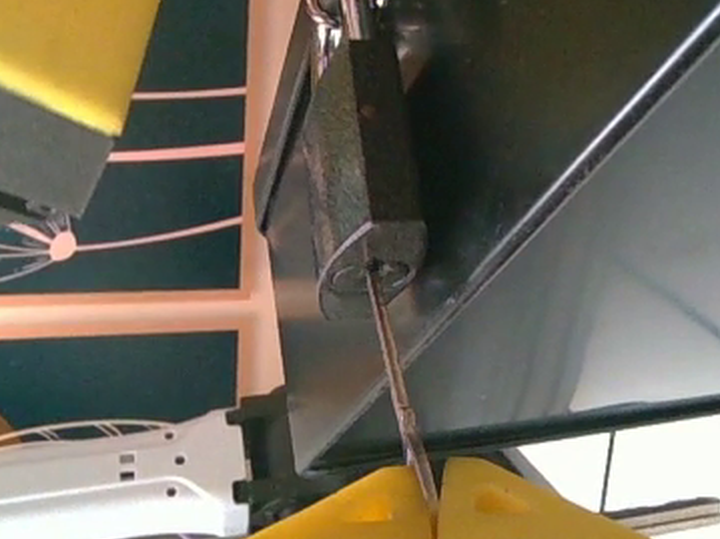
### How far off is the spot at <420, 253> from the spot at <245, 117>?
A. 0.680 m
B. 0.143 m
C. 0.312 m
A

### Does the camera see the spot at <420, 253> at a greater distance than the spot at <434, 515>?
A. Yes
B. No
A

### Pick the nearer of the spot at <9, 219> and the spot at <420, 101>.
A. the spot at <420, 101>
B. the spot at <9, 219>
A

